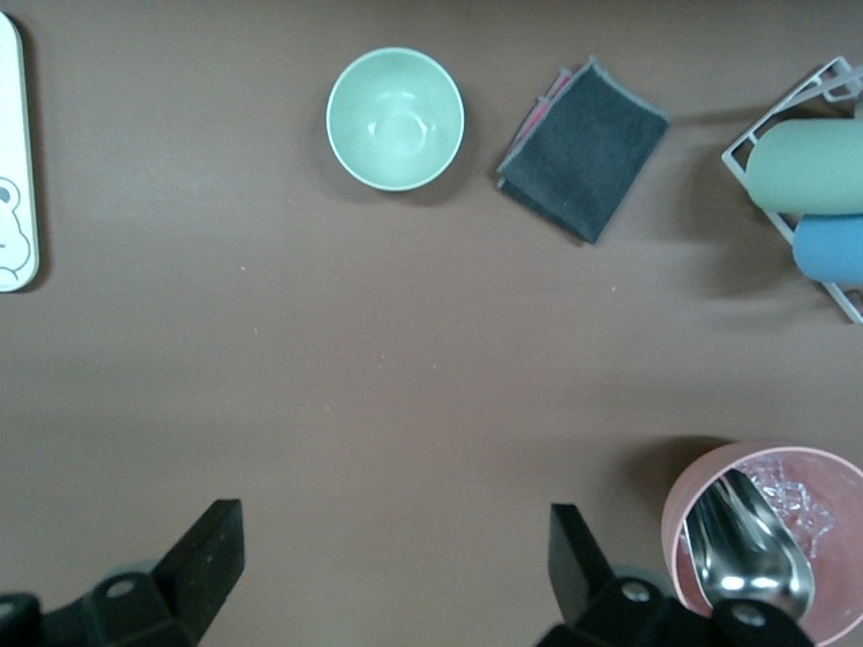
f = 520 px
(1) Is the folded dark cloth seen at [584, 131] found to the left or right of the green bowl seen at [397, 119] in this wrist-cam image? Return JSON.
Solution: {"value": "right"}
(2) Would the fingertips stop short of the folded dark cloth seen at [584, 131] with the gripper advancing 800 mm? Return JSON.
Solution: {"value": false}
(3) Down or up in the image: which way moves the gripper toward the folded dark cloth seen at [584, 131]? Return JSON.
Solution: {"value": "up"}
